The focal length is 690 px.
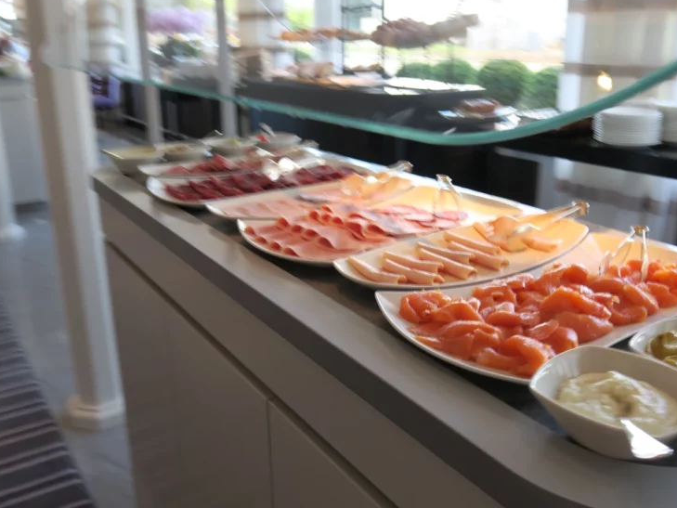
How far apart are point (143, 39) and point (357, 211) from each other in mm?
810

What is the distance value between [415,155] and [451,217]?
1.90 m

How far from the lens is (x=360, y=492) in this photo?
2.51ft

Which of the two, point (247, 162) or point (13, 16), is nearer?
point (247, 162)

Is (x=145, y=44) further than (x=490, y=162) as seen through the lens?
No

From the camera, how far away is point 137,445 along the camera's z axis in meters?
1.66

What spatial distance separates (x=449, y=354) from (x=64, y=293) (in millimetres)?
1714

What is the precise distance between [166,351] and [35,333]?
6.16 ft

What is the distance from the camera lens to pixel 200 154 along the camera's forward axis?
1678mm

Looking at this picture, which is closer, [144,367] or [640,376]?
[640,376]

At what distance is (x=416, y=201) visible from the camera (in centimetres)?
132

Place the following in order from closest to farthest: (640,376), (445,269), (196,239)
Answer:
(640,376), (445,269), (196,239)

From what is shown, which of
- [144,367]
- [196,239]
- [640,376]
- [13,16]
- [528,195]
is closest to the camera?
[640,376]

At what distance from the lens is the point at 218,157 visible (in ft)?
5.35

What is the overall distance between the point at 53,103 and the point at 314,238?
1.18 metres

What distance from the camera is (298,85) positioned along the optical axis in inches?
41.2

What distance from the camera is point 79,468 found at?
206cm

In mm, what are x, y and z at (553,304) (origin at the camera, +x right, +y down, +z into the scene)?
(238, 55, 762)

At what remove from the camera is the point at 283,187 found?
1.42 meters

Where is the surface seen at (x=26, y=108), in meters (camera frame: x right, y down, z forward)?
(-2.09, -0.98, 4.61)

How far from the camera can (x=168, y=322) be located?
1.26 meters

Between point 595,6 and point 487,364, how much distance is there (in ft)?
1.13

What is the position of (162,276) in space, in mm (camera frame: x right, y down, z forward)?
(-324, 40, 1270)
